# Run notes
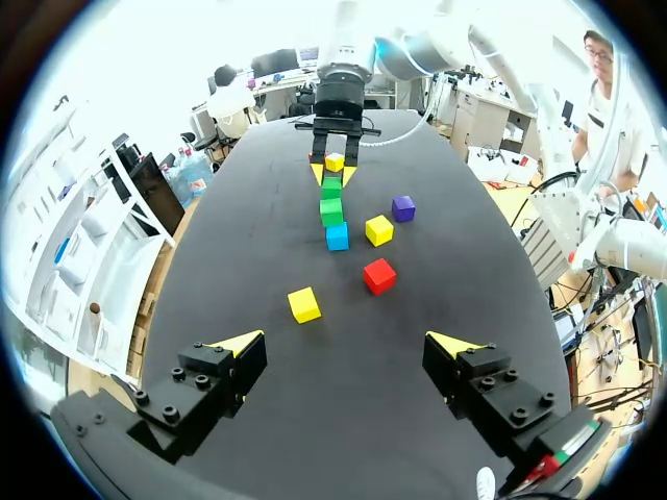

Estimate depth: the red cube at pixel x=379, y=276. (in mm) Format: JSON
{"estimate_mm": 268}
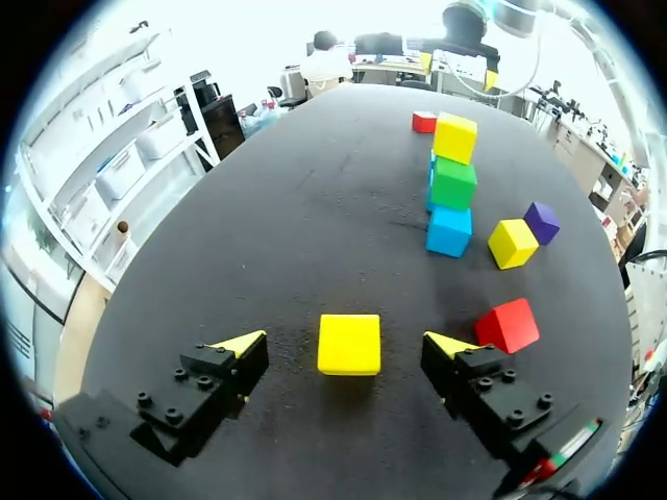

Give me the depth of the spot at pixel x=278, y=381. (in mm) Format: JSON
{"estimate_mm": 117}
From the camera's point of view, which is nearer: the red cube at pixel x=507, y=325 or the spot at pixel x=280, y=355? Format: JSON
{"estimate": "red cube at pixel x=507, y=325"}
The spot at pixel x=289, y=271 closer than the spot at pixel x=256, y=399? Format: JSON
{"estimate": false}
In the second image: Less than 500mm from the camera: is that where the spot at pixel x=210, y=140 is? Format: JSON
{"estimate": false}
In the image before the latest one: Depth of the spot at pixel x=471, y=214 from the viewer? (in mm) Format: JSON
{"estimate_mm": 367}
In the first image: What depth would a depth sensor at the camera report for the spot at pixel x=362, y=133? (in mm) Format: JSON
{"estimate_mm": 305}
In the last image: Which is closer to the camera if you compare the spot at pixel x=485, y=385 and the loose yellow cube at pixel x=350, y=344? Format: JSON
{"estimate": "spot at pixel x=485, y=385"}
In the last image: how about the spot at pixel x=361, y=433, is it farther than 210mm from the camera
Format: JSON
{"estimate": false}
